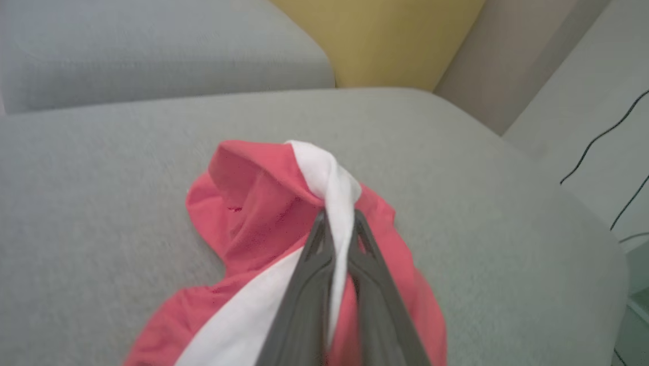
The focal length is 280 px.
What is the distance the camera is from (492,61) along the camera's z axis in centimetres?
69.7

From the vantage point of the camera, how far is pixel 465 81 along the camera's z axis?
0.76 meters

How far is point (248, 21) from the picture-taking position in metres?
0.66

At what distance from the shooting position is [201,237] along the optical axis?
20.1cm

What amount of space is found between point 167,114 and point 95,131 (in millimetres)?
66

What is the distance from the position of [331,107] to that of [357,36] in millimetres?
314

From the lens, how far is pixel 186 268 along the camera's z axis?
182 millimetres

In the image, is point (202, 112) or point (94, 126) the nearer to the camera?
point (94, 126)

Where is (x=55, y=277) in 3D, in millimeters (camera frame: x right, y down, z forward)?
(-153, 54, 158)

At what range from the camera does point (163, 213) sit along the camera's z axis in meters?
0.21

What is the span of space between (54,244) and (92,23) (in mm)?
435

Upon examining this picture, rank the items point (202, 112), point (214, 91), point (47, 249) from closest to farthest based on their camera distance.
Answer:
1. point (47, 249)
2. point (202, 112)
3. point (214, 91)

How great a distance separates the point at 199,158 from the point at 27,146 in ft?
0.42

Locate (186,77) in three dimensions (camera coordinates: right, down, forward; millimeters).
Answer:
(-225, -172, 470)

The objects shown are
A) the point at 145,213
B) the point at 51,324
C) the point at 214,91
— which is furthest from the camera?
the point at 214,91

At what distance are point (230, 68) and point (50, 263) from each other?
0.43 meters

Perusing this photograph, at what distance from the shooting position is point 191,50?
488 millimetres

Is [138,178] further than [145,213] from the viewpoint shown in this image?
Yes

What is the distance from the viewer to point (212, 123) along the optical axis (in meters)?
0.31

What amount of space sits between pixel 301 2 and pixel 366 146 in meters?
0.59

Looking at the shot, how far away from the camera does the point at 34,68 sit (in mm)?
370

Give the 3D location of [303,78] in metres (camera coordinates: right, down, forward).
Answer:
(-0.044, -0.228, 0.618)

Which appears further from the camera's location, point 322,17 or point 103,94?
point 322,17
